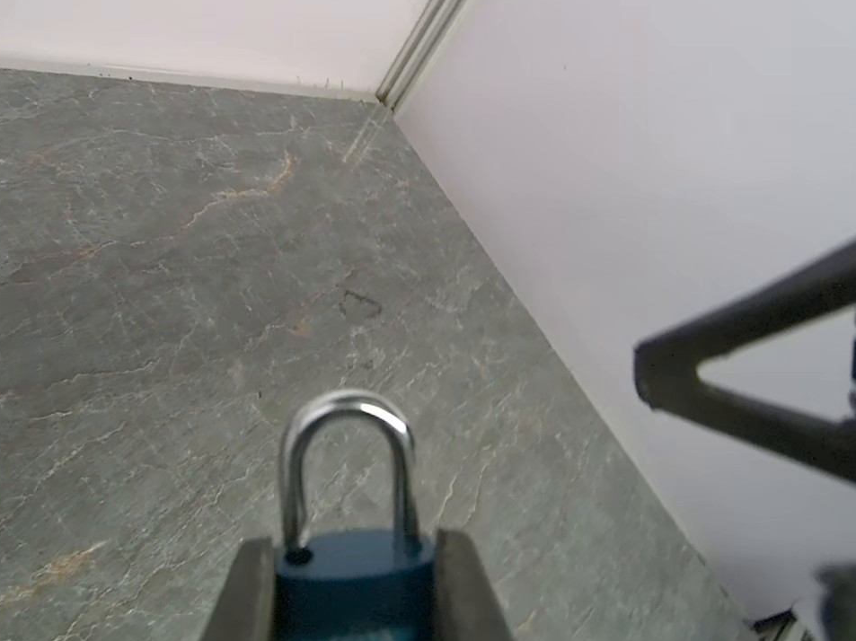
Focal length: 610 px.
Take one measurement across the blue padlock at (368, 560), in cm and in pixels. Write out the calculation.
Physical span: about 2.2 cm
Opposite edges: (278, 559), (432, 562)
Span in pixels = sqrt((432 - 278)^2 + (562 - 559)^2) = 154 px
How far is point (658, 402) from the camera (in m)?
0.16
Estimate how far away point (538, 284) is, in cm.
73.7
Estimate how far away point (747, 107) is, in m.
0.58
